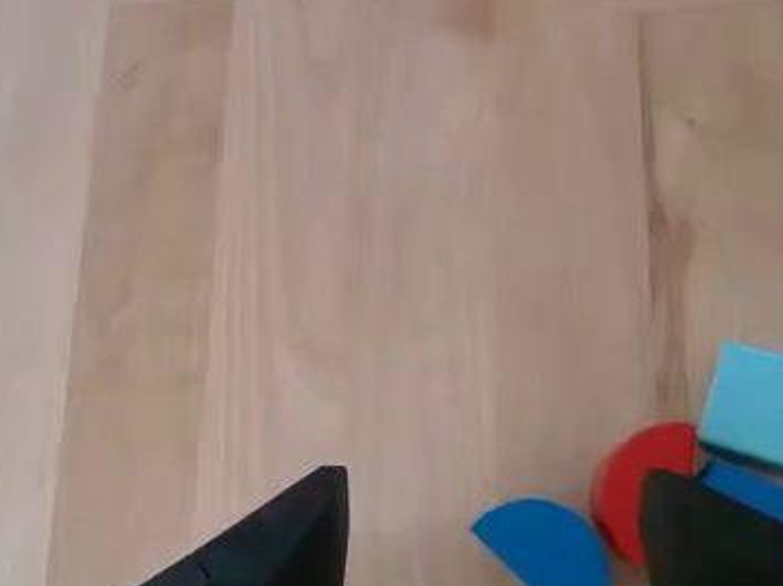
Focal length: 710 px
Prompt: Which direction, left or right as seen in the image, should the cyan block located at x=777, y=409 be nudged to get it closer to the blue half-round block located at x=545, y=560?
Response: left

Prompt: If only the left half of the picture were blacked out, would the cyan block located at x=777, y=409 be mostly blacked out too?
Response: no

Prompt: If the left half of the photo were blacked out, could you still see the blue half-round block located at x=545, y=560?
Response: yes

